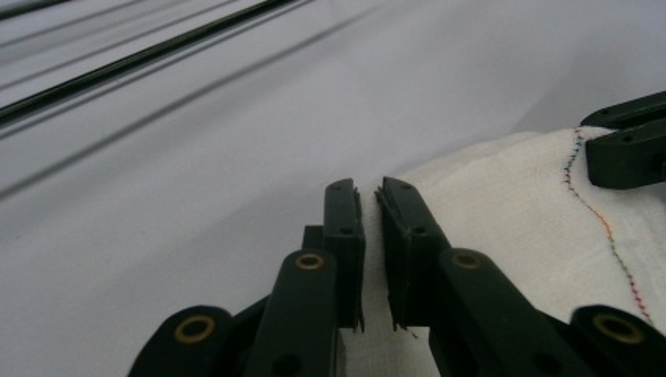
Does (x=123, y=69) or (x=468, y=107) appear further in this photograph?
(x=468, y=107)

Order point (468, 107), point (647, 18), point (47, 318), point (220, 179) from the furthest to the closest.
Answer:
point (647, 18) > point (468, 107) > point (220, 179) > point (47, 318)

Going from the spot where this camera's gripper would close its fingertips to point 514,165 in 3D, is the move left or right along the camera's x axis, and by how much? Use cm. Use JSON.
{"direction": "right", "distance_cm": 5.3}

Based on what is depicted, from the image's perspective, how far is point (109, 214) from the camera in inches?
4.19

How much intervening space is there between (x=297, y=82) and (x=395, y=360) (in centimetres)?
11.2

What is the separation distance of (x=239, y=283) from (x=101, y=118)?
3.05 inches

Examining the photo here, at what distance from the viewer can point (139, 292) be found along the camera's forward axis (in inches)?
3.88

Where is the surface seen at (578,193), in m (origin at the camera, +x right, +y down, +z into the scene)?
(0.086, 0.002, 0.118)

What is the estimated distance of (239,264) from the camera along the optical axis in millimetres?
108

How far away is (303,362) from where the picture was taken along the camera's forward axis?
0.047 m

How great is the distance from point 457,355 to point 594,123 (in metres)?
0.115

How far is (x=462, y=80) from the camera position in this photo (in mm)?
169

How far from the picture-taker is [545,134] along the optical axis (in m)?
0.125

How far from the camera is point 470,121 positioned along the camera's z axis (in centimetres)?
15.7

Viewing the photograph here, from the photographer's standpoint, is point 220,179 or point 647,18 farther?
point 647,18

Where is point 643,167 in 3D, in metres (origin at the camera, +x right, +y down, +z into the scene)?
(0.104, -0.007, 0.113)

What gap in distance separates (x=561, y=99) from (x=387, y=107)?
10.2 centimetres

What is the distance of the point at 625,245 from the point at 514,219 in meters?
0.040

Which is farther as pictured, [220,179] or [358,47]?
[358,47]

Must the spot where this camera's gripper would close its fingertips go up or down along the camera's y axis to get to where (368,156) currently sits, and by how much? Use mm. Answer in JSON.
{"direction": "up", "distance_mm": 20}

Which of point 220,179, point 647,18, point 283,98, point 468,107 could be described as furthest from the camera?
point 647,18

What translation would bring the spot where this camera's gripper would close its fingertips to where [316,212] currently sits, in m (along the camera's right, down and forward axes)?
(-0.015, 0.001, 0.003)

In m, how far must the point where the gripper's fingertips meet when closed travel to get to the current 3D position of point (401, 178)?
0.021

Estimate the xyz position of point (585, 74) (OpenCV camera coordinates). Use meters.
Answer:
(0.144, -0.065, 0.193)

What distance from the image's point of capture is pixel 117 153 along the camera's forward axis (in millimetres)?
116

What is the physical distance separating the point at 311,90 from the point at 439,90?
6.2cm

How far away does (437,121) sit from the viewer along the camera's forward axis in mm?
153
